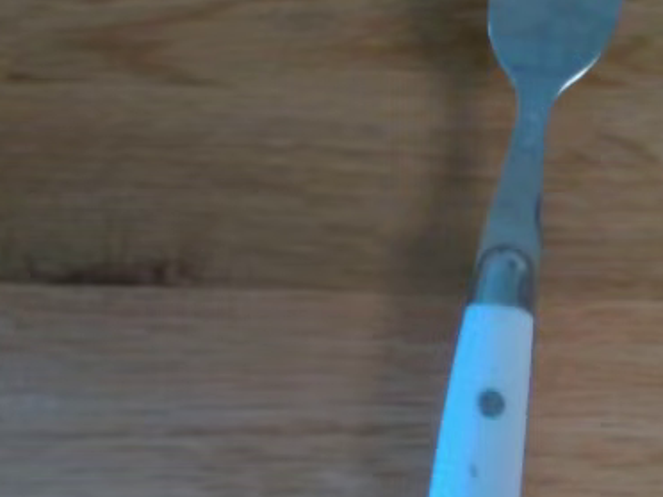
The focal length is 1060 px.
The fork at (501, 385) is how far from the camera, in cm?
Close to 19.7 cm.

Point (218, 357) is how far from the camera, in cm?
Close to 21.8 cm.

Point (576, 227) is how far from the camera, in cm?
Close to 23.2 cm.

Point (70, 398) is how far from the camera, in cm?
Close to 21.3 cm.

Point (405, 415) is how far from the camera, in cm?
Close to 21.3 cm.

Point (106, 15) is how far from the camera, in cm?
Close to 25.6 cm.

